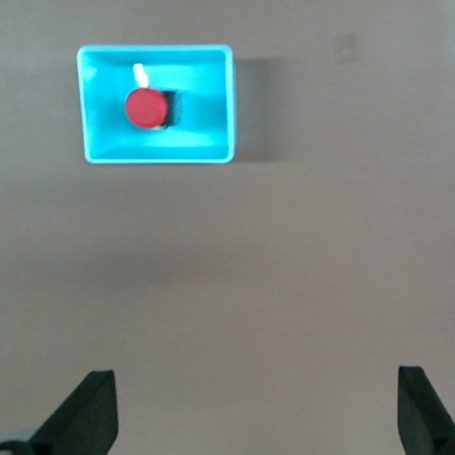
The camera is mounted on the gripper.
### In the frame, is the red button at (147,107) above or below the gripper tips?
In the frame, the red button at (147,107) is above the gripper tips.

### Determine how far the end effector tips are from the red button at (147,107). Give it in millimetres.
Approximately 338 millimetres.

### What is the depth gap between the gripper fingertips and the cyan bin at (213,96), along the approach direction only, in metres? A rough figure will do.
About 0.37 metres along the axis.

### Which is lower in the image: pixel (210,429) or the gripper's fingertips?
In the image, pixel (210,429) appears lower than the gripper's fingertips.

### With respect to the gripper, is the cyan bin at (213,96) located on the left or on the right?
From what I can see, left.

